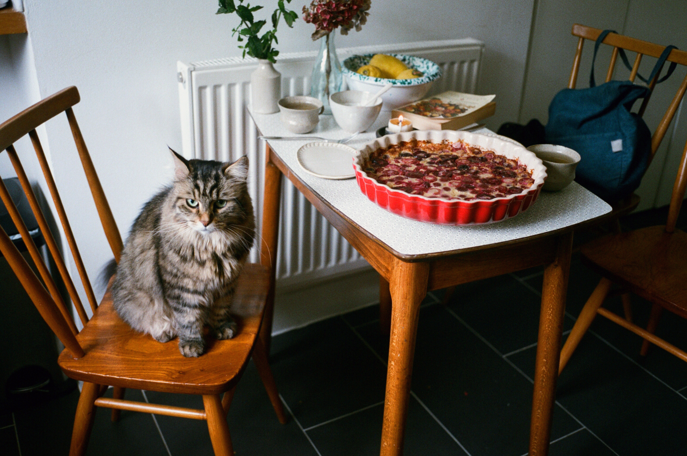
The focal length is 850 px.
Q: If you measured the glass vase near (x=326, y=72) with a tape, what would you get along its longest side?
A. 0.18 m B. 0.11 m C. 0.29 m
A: A
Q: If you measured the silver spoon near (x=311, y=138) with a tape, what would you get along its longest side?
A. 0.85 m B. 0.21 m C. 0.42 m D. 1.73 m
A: B
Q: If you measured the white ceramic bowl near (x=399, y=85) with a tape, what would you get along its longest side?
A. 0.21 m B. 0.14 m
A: A
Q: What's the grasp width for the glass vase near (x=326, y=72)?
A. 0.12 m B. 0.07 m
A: B
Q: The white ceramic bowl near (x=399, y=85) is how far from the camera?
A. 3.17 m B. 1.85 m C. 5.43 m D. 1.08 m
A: B
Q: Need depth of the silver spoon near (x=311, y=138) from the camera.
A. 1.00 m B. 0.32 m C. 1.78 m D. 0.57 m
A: C
